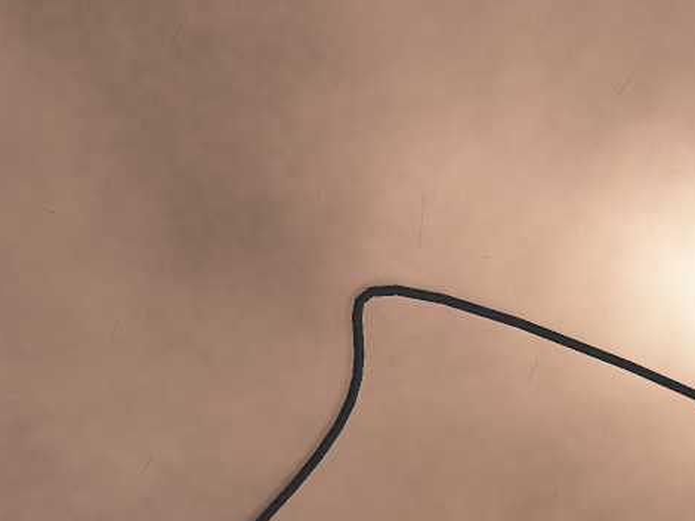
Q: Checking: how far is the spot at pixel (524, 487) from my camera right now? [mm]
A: About 264 mm.
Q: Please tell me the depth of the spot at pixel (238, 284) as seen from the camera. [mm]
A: About 246 mm.
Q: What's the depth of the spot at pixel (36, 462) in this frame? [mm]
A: About 253 mm.
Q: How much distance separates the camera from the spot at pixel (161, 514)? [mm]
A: About 258 mm.
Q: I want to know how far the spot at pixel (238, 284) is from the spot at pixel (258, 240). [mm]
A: About 19 mm.
